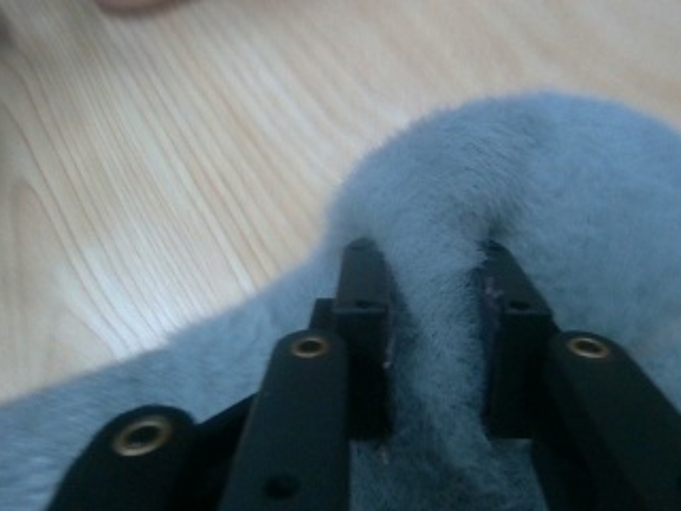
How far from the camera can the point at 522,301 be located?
0.228 feet

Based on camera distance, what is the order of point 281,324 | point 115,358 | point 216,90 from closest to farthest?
point 281,324 < point 115,358 < point 216,90

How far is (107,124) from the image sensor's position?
0.186 metres

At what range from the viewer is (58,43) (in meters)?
0.214

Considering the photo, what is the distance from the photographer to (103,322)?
14.5 centimetres

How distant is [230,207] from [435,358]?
104 mm

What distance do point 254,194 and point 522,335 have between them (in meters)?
0.114

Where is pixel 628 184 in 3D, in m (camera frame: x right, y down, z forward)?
(0.058, -0.014, 0.089)

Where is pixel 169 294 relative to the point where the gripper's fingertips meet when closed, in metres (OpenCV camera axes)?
(-0.070, 0.006, 0.035)

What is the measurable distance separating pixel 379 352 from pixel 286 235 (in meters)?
0.085

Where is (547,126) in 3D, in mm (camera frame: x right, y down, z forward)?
(45, -28, 96)

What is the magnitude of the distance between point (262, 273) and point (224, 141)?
2.31 inches

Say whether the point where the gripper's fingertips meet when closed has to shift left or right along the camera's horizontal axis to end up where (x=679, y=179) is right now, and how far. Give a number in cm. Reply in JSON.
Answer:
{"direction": "right", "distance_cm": 5.4}

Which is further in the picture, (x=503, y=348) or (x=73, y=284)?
(x=73, y=284)

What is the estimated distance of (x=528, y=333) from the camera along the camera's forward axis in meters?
0.067

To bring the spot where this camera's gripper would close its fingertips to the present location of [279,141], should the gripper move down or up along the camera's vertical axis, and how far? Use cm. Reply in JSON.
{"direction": "up", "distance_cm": 4.8}

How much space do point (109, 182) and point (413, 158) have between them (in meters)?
0.124

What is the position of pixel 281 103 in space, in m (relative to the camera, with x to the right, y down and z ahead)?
(-0.022, -0.059, 0.180)

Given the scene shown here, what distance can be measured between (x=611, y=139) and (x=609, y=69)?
9.9 centimetres

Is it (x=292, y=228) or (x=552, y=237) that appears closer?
(x=552, y=237)

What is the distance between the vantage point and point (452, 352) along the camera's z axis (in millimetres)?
76

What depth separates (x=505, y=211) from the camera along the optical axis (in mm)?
87

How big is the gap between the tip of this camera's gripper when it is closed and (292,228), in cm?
5.4

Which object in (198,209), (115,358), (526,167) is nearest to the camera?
(526,167)

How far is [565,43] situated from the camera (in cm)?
17.7

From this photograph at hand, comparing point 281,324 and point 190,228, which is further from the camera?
point 190,228

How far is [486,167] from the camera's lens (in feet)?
0.296
